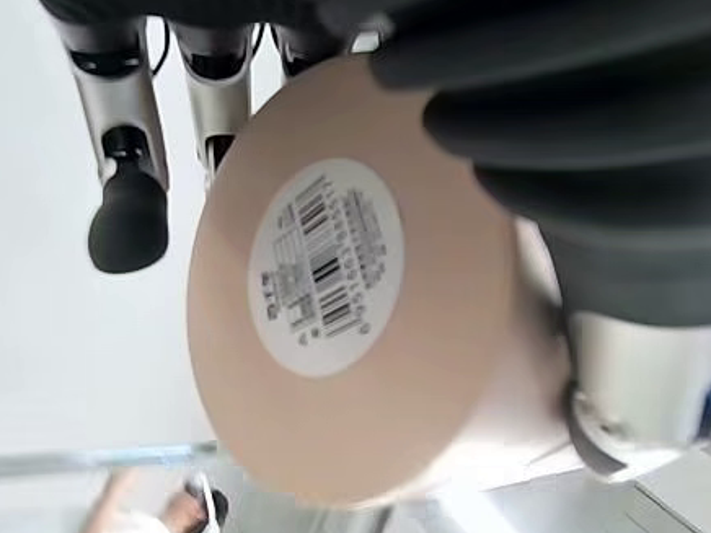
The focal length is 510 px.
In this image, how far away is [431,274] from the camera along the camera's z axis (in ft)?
0.25

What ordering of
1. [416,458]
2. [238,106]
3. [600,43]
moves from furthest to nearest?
[238,106], [416,458], [600,43]

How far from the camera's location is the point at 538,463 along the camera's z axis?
0.10 meters

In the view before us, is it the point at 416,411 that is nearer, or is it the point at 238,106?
the point at 416,411

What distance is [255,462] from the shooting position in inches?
3.83

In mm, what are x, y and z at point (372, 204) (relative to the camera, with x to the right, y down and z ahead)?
(2, -10, 85)

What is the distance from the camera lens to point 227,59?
10.8cm

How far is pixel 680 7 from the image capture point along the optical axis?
0.04 metres

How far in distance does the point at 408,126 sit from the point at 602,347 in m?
0.04

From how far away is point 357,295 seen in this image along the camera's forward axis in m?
0.09

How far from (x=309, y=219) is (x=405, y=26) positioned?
42 mm

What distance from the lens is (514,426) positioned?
0.08 meters

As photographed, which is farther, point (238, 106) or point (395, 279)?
point (238, 106)

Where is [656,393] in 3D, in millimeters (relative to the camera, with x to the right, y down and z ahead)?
(41, 18, 73)

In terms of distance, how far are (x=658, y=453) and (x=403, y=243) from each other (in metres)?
0.05

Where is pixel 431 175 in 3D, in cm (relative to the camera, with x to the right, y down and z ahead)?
(1.1, -1.4, 7.9)

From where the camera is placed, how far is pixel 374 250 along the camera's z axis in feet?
0.28

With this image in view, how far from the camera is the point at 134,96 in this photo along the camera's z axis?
0.11m

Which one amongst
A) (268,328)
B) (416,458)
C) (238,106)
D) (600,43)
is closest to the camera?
(600,43)

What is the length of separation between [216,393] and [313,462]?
0.03 m

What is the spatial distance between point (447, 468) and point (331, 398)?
0.072 feet

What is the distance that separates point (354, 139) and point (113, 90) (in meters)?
0.06

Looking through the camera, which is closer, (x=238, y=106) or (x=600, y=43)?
(x=600, y=43)
